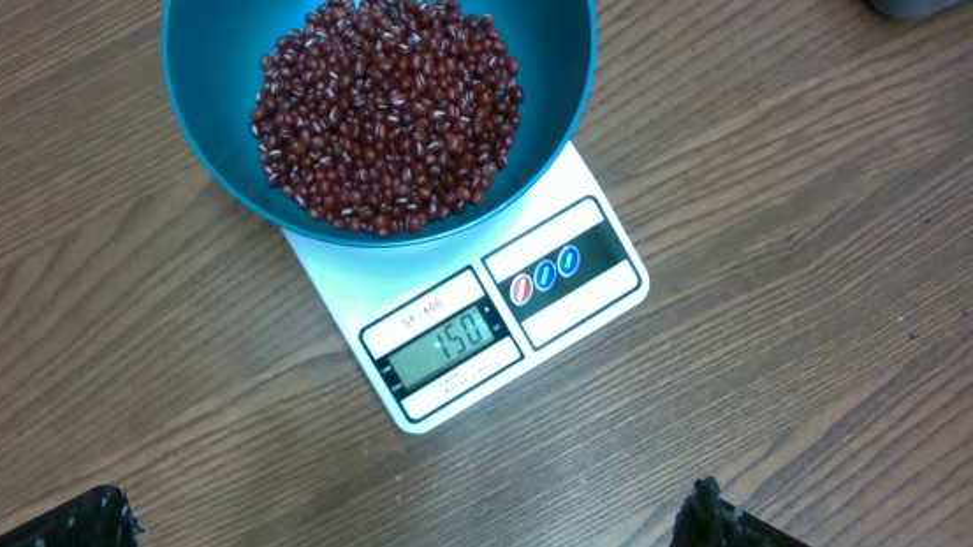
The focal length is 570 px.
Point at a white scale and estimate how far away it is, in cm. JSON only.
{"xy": [463, 306], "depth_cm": 29.2}
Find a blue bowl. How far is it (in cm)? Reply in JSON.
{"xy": [220, 32], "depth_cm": 24.7}
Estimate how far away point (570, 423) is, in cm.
30.6
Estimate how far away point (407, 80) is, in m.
0.261
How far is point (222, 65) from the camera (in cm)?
25.3
